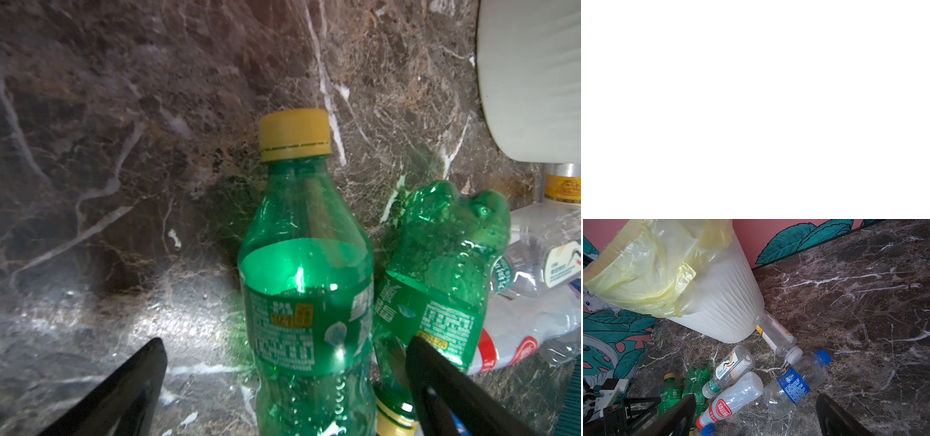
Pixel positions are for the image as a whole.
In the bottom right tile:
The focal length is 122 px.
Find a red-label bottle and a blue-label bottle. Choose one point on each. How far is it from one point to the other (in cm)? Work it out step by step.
Red-label bottle: pixel (733, 399), depth ≈ 27.3 cm
Blue-label bottle: pixel (795, 384), depth ≈ 23.3 cm
Gap in the image plane ≈ 13.4 cm
Depth gap = 27.3 - 23.3 = 4.0 cm
Total distance = sqrt(gap in the image plane^2 + depth gap^2) = sqrt(13.4^2 + 4.0^2) = 14.0 cm
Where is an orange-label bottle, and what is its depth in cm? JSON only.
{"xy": [776, 333], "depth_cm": 29.1}
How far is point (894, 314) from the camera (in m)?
0.255
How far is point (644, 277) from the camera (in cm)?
15.6
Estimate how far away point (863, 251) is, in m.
0.333
